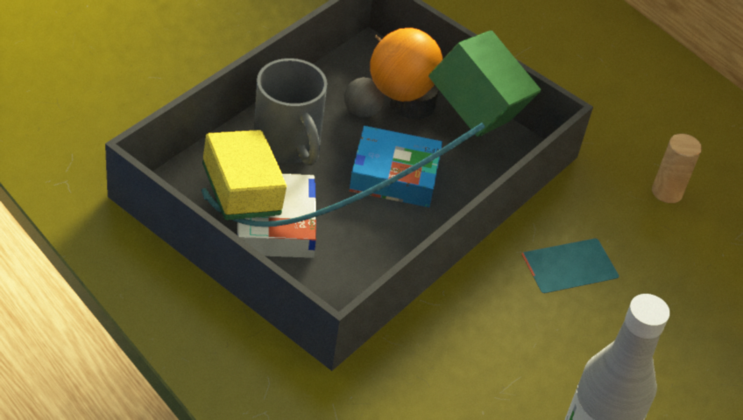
What's the camera's distance to the block at (484, 82), in feet? A rough figure will do.
5 ft

Determine whether the box at (392, 160) is positioned at a distance of less than 6.9 ft from the camera.
yes

What's the camera depth reading for the point at (514, 44), in feet? A rough figure will do.
5 ft

